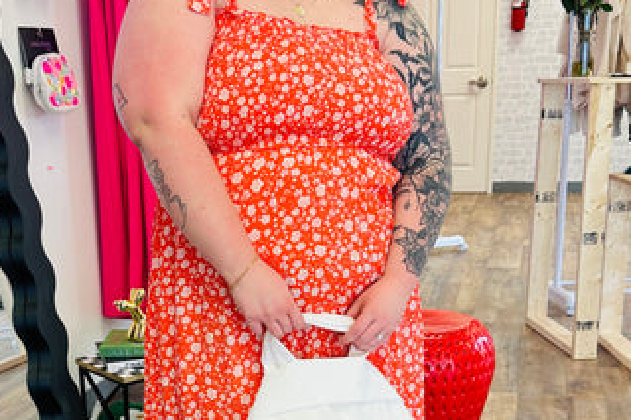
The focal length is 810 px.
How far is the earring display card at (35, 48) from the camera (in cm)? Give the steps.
Endpoints: (18, 47), (59, 48)
Physical size: about 11.6 cm
Size in the image = sqrt((59 - 18)^2 + (48 - 47)^2) = 41 px
Depth = focal length * physical size / size in the image = 810 * 11.6 / 41 = 229.2 cm
